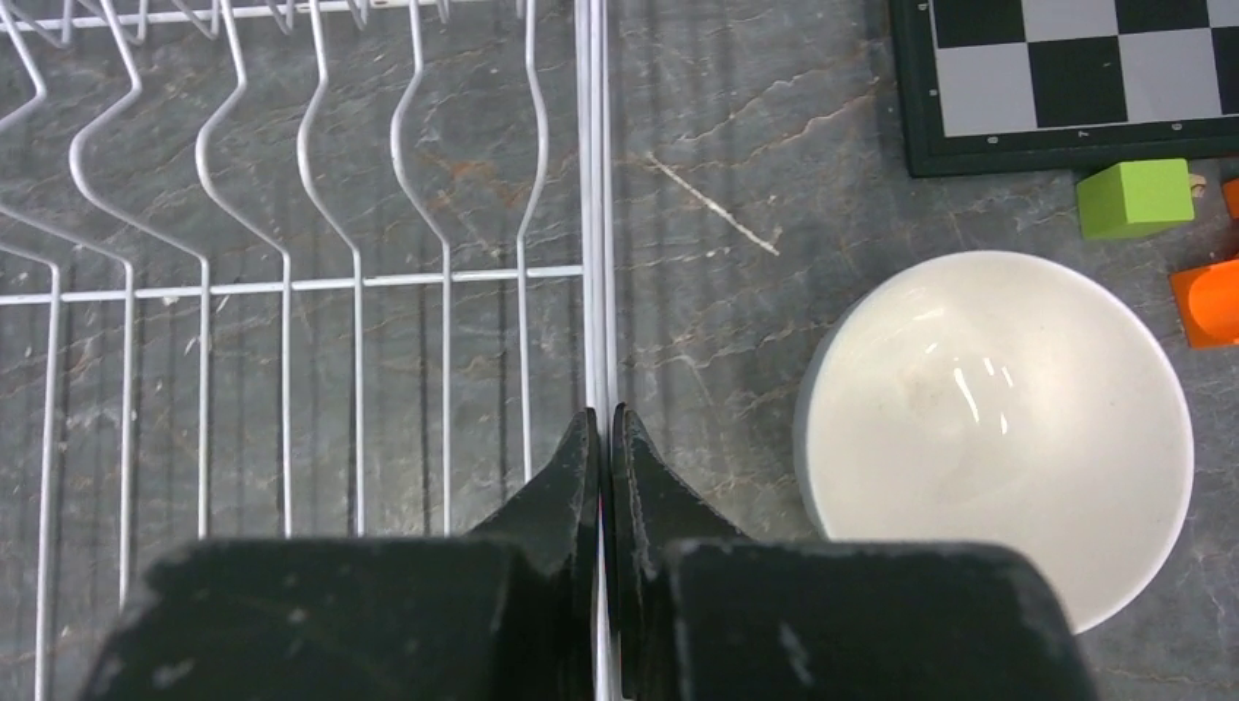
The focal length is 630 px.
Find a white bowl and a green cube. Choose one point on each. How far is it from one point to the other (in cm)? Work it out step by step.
White bowl: pixel (995, 424), depth ~ 23.0 cm
Green cube: pixel (1133, 197), depth ~ 23.6 cm
Gap across the image ~ 10.1 cm
Depth gap = 23.6 - 23.0 = 0.6 cm
Straight-line distance = sqrt(gap across the image**2 + depth gap**2) = sqrt(10.1**2 + 0.6**2) = 10.1 cm
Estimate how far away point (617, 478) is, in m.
0.104
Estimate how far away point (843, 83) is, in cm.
26.6
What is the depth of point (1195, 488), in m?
0.250
